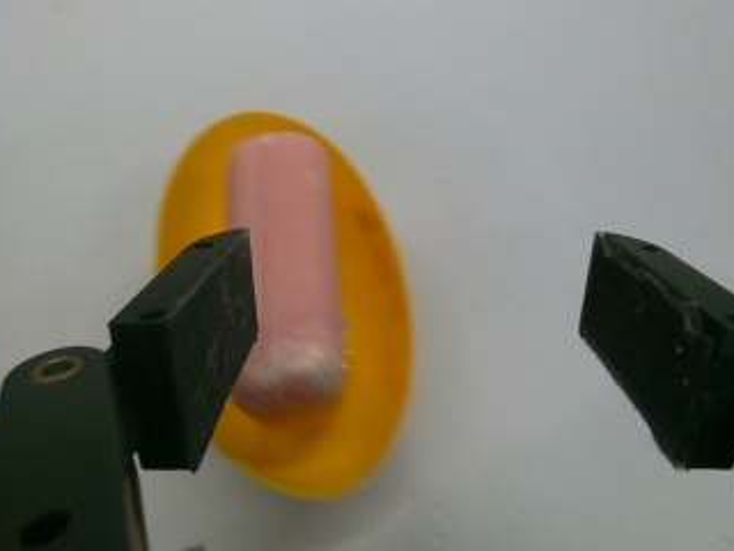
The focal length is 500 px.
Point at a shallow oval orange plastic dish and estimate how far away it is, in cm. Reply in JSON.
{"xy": [310, 451], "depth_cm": 13.8}
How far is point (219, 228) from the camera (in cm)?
17.4
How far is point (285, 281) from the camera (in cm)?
13.2
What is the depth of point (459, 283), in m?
0.215
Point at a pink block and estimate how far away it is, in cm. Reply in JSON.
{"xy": [280, 200], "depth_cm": 14.3}
